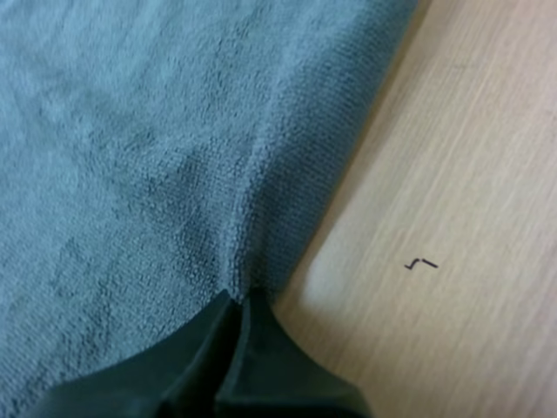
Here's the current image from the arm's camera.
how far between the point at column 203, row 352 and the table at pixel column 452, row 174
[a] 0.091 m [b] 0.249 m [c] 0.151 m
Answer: [a]
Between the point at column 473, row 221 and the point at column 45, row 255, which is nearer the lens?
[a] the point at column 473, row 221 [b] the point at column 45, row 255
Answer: [a]
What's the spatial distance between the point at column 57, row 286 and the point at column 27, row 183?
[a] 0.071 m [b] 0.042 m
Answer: [a]
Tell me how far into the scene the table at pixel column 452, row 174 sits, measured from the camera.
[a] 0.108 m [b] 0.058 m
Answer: [a]
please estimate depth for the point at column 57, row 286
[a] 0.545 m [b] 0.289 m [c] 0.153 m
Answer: [c]
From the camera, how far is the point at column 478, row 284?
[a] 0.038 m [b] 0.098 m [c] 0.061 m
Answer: [b]
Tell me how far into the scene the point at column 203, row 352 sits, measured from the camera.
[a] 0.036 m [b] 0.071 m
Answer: [b]
